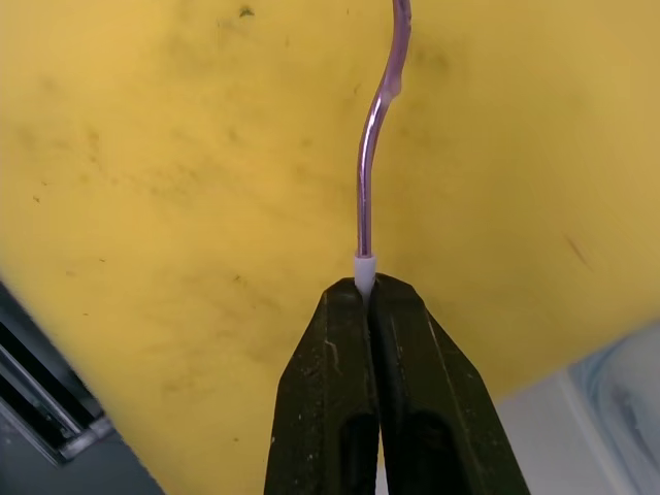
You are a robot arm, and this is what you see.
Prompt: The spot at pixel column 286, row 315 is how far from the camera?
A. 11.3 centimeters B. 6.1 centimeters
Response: A

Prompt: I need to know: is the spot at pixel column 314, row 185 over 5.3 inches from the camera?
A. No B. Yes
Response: A

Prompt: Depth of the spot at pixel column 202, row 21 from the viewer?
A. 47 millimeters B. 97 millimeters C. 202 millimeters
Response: B

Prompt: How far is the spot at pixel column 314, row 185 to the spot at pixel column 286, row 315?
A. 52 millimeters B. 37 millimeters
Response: B

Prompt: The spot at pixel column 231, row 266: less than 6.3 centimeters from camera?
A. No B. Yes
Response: A

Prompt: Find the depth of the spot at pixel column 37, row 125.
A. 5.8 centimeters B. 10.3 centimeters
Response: B

